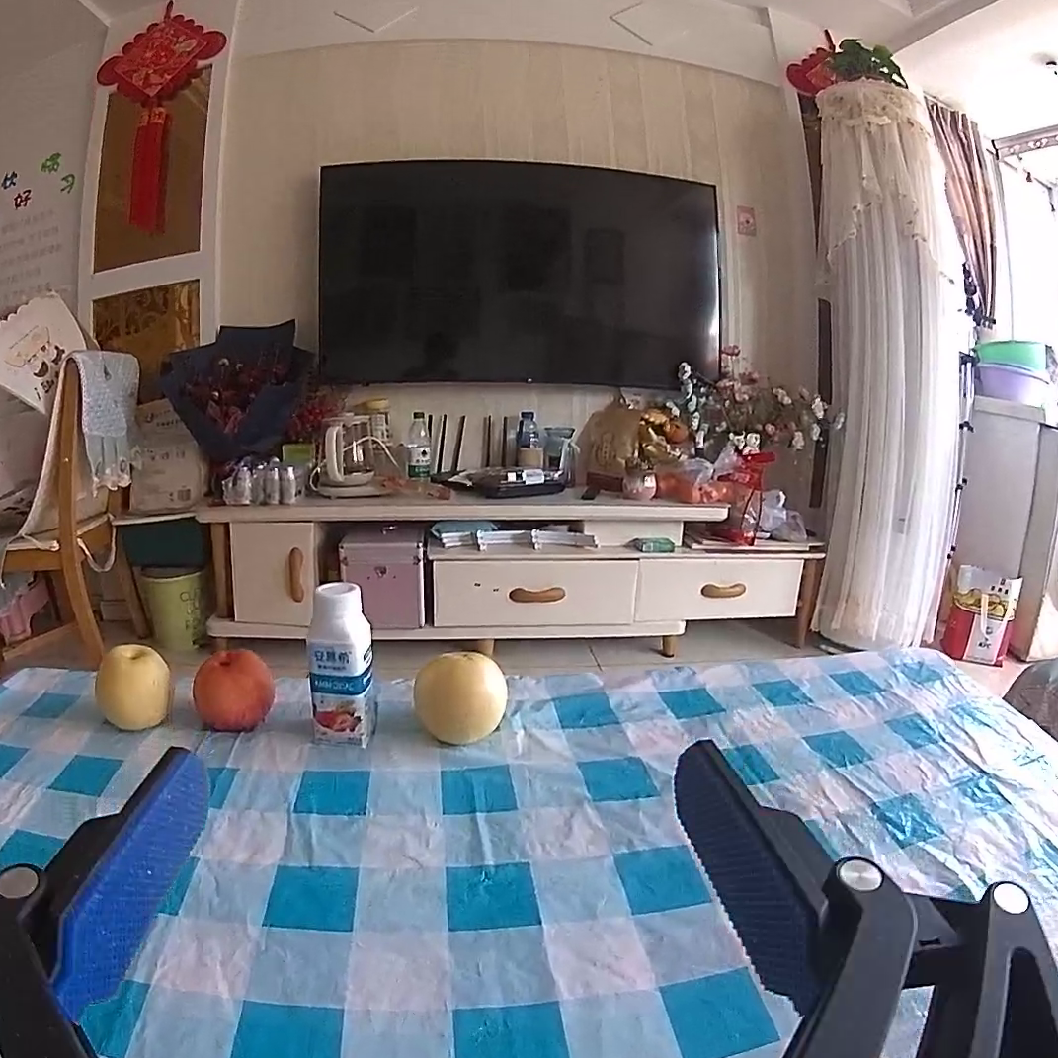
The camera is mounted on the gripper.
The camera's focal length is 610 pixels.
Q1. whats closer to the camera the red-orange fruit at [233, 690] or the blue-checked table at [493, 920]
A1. The blue-checked table

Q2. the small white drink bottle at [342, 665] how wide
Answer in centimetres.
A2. Approx. 5.1 cm

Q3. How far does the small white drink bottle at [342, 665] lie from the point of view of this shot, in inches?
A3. Approx. 18.8 in

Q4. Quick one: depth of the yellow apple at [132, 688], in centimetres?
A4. Approx. 48.5 cm

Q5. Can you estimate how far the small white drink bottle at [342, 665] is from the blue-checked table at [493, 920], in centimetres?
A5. Approx. 23.5 cm

